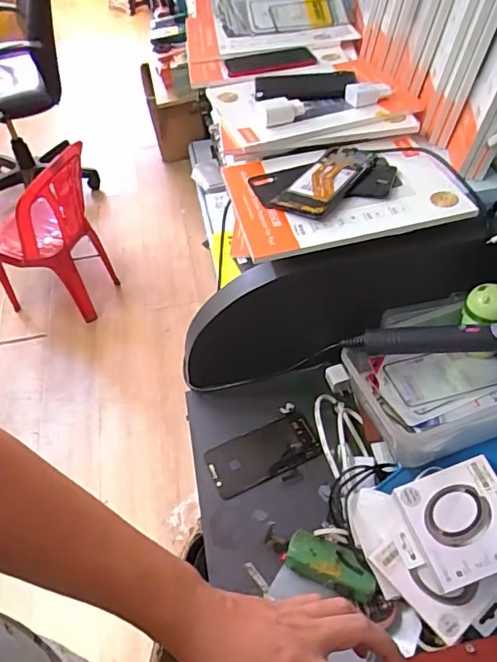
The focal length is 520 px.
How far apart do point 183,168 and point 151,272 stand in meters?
0.571

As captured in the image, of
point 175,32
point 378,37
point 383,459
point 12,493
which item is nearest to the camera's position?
point 12,493

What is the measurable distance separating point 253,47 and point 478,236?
0.562 meters

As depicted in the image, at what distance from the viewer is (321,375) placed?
740 millimetres

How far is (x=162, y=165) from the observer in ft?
7.894

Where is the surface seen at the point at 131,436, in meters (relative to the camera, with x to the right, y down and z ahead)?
(-0.363, 0.329, 1.617)

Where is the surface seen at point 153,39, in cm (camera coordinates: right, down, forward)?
(-40.0, -123.2, 219.7)

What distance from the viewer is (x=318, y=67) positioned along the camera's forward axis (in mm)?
826

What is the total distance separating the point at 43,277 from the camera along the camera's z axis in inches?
77.02

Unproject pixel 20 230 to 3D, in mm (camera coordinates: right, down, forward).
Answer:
(-717, -317, 1636)

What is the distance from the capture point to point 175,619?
0.382 metres

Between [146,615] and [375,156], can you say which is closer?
[146,615]

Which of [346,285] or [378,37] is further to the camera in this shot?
[378,37]

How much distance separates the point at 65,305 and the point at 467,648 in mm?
1713

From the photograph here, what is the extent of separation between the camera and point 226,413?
0.722 meters

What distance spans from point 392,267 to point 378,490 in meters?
0.265

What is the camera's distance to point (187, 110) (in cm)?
213.9

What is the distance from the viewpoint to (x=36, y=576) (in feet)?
1.262

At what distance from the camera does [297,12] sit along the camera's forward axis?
97.0cm

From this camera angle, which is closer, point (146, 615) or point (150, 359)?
point (146, 615)

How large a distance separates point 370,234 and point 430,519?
0.312m

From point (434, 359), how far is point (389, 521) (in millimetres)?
217

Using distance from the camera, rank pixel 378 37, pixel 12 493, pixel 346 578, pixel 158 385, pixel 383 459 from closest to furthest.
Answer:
pixel 12 493, pixel 346 578, pixel 383 459, pixel 378 37, pixel 158 385
